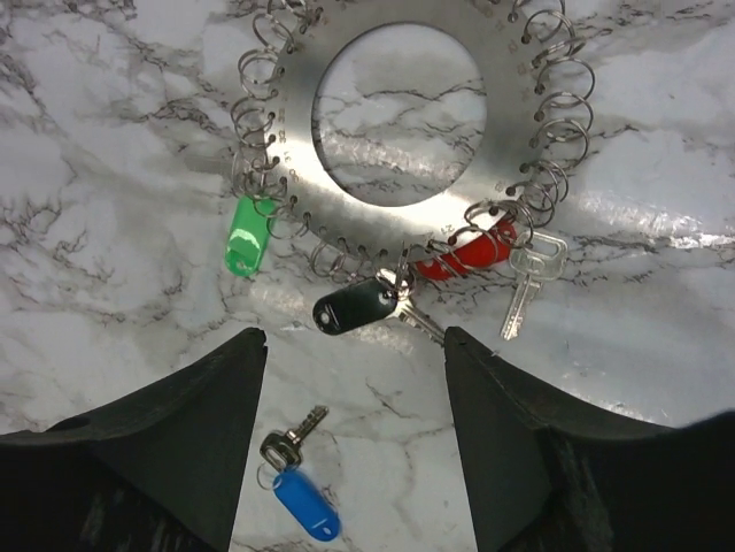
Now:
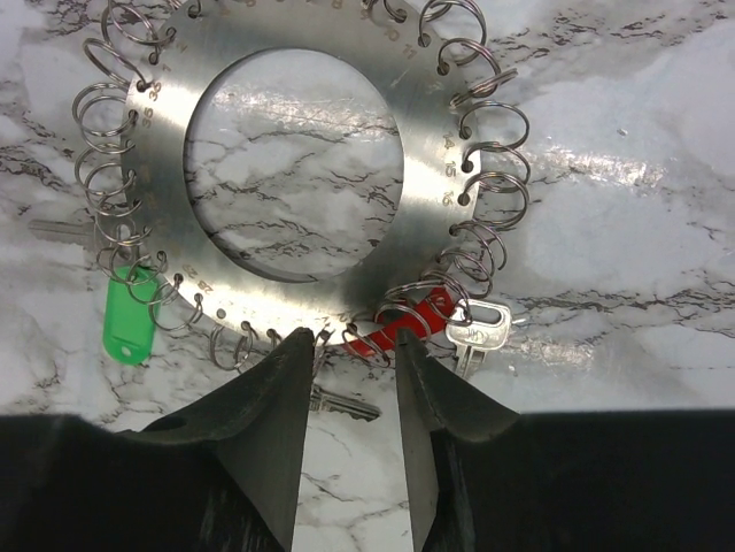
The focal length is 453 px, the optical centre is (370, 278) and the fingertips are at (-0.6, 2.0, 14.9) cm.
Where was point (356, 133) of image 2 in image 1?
[450, 93]
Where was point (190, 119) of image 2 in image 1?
[321, 77]
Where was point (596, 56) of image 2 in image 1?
[652, 35]
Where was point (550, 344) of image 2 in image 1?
[600, 279]
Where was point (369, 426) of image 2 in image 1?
[433, 345]
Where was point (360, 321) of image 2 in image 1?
[437, 243]
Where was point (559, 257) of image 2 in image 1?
[612, 201]
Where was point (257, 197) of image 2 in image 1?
[364, 142]
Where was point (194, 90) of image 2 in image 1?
[329, 54]
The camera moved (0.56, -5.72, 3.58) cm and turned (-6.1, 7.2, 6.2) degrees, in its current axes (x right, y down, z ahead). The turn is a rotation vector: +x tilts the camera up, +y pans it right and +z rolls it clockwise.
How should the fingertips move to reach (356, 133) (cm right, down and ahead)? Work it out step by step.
Same point in image 1: (450, 93)
Lens distortion: small
Corrected for the turn = (450, 93) rotated by (6.1, -7.2, -6.2) degrees = (371, 32)
Disparity in y = 32 - 133 = -101 px
Pixels from centre = 32 - 278 = -246 px
Depth = (focal length * move down - pixels from centre * move ahead) / disparity = (453 * (-5.72) - (-246) * 3.58) / (-101) = (-2591.16 - (-880.68)) / (-101) = -1710.48 / (-101) = 16.9 cm
Right of the camera = (x - centre x) * depth / focal length = (356 - 370) * 16.9 / 453 = -0.5 cm
Down from the camera = (y - centre y) * depth / focal length = (133 - 278) * 16.9 / 453 = -5.4 cm
Offset = (right, down, depth) - fingertips = (-0.5, -5.4, 16.9) - (-0.6, 2.0, 14.9) = (0.1, -7.4, 2.0) cm
Between the fingers? no
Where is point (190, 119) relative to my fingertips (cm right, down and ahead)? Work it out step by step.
Same point in image 1: (321, 77)
Lens distortion: small
Corrected for the turn = (321, 77) rotated by (6.1, -7.2, -6.2) degrees = (232, 20)
Disparity in y = 20 - 119 = -99 px
Pixels from centre = 20 - 278 = -258 px
Depth = (focal length * move down - pixels from centre * move ahead) / disparity = (453 * (-5.72) - (-258) * 3.58) / (-99) = (-2591.16 - (-923.64)) / (-99) = -1667.52 / (-99) = 16.8 cm
Right of the camera = (x - centre x) * depth / focal length = (190 - 370) * 16.8 / 453 = -6.7 cm
Down from the camera = (y - centre y) * depth / focal length = (119 - 278) * 16.8 / 453 = -5.9 cm
Offset = (right, down, depth) - fingertips = (-6.7, -5.9, 16.8) - (-0.6, 2.0, 14.9) = (-6.1, -7.9, 1.9) cm
Between the fingers? no
